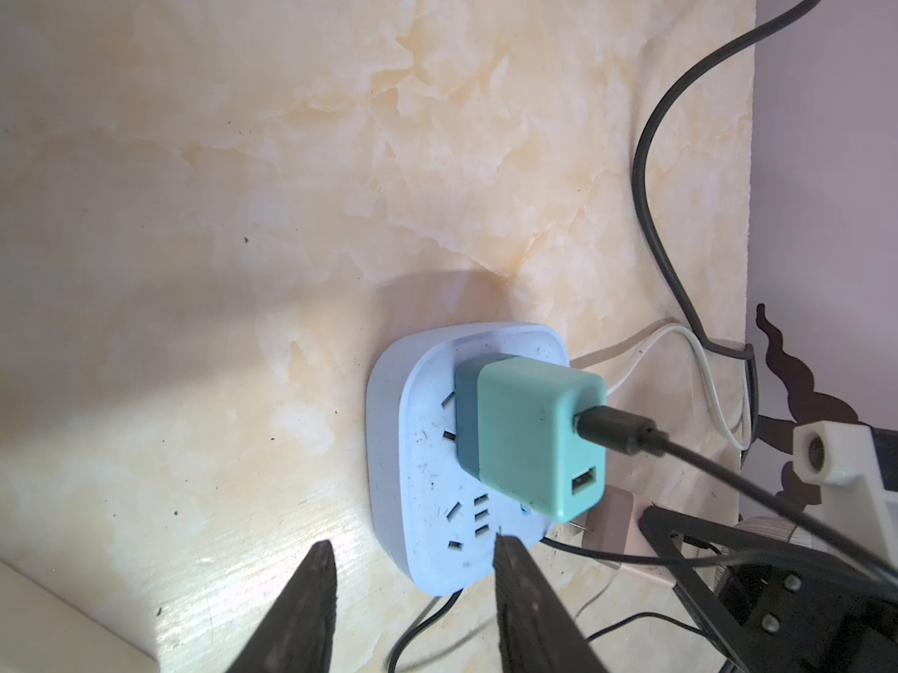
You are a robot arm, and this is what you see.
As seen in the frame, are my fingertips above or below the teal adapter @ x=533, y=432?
below
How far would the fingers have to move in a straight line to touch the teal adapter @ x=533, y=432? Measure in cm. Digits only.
5.1
